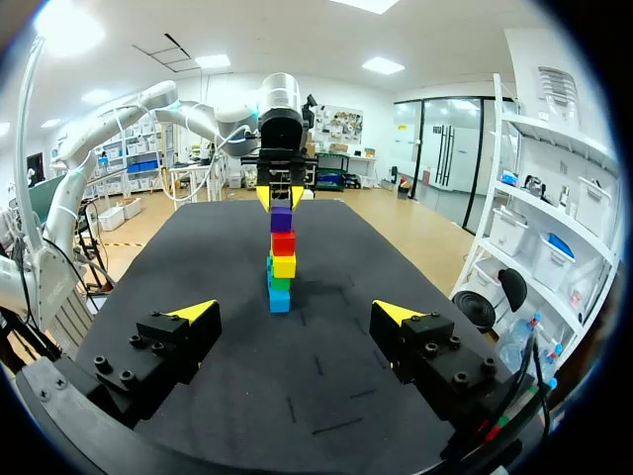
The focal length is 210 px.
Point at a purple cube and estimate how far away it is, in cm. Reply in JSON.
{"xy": [280, 215], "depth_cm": 29.7}
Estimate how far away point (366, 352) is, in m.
0.245
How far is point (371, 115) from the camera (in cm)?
429.0
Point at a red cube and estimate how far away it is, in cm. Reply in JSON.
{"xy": [282, 242], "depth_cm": 29.5}
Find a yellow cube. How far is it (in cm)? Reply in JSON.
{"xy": [284, 264], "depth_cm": 29.4}
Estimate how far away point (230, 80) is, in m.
3.478
